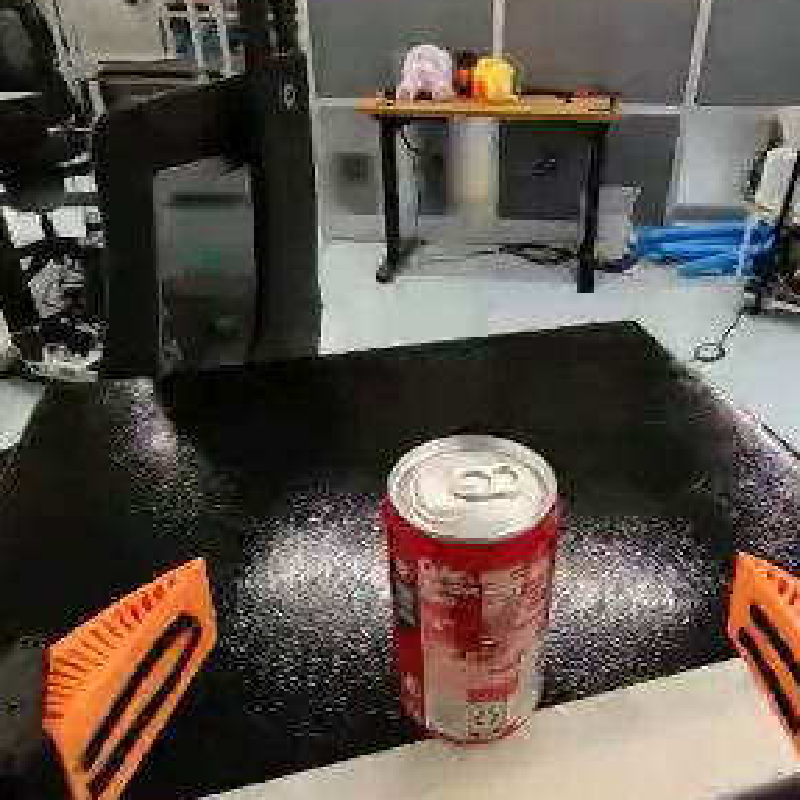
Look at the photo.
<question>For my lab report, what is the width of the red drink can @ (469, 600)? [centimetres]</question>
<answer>approximately 5.2 cm</answer>
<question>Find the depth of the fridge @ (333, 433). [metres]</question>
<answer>approximately 0.434 m</answer>
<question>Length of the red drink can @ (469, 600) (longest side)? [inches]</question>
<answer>approximately 4.4 in</answer>
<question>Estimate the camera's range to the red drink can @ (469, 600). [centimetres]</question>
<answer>approximately 20.9 cm</answer>
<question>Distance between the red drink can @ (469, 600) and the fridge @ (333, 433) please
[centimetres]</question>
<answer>approximately 24.8 cm</answer>
